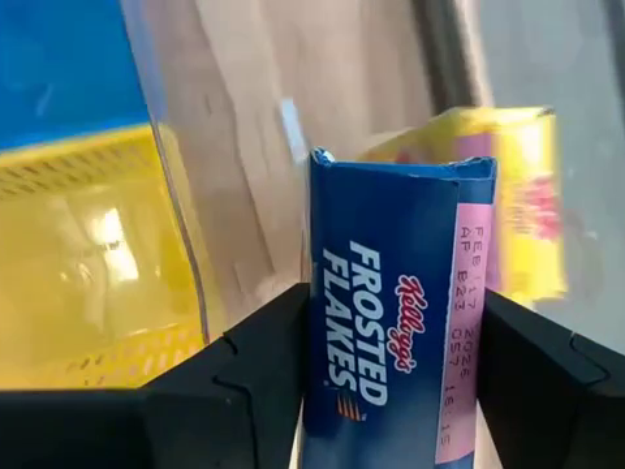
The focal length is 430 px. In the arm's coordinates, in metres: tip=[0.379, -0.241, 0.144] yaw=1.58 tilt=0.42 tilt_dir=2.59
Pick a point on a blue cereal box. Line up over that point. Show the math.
Blue cereal box: at (400, 215)
Spot straight below the gripper: (392, 305)
Offset right in the image: about -0.012 m
Offset up in the image: about 0.021 m
Image right, in the arm's axes = (cos(yaw), sin(yaw)) = (cos(1.58), sin(1.58)) = (-0.009, 1.000)
Image up, in the arm's axes = (-sin(yaw), cos(yaw)) = (-1.000, -0.009)
Move = offset right * image right + offset up * image up = -0.012 * (-0.009, 1.000) + 0.021 * (-1.000, -0.009) = (-0.021, -0.012) m
Goal = tip + move = (0.379, -0.241) + (-0.021, -0.012) = (0.358, -0.253) m
Length of the move = sqrt((-0.021)^2 + (-0.012)^2) = 0.024 m
Lined up before moving (within 0.02 m)? 0.024 >= 0.02, so no
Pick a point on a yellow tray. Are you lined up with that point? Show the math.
Yellow tray: at (70, 313)
Spot straight below the gripper: (392, 305)
Offset right in the image: about -0.130 m
Offset up in the image: about -0.024 m
Image right, in the arm's axes = (cos(yaw), sin(yaw)) = (cos(1.58), sin(1.58)) = (-0.009, 1.000)
Image up, in the arm's axes = (-sin(yaw), cos(yaw)) = (-1.000, -0.009)
Move = offset right * image right + offset up * image up = -0.130 * (-0.009, 1.000) + (-0.024) * (-1.000, -0.009) = (0.025, -0.130) m
Goal = tip + move = (0.379, -0.241) + (0.025, -0.130) = (0.404, -0.371) m
Length of the move = sqrt(0.025^2 + (-0.130)^2) = 0.132 m
Lined up (within 0.02 m)? 0.132 >= 0.02, so no
